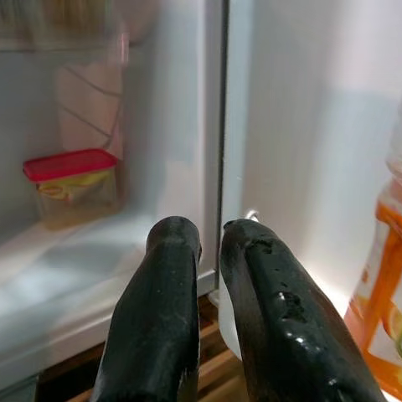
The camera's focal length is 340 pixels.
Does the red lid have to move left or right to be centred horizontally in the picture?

Right

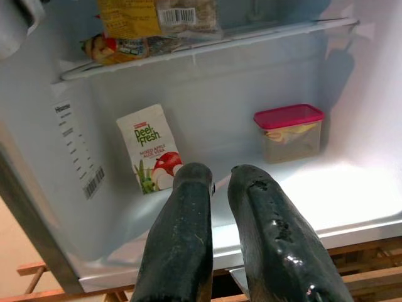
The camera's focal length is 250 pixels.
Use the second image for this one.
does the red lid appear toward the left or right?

Right

